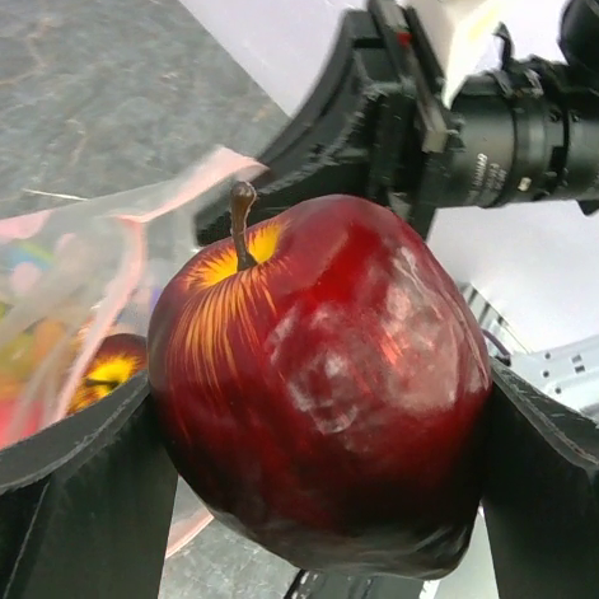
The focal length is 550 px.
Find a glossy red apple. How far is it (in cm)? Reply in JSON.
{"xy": [319, 382], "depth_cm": 9.5}
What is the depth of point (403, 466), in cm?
10.0
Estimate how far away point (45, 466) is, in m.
0.075
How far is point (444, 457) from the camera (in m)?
0.104
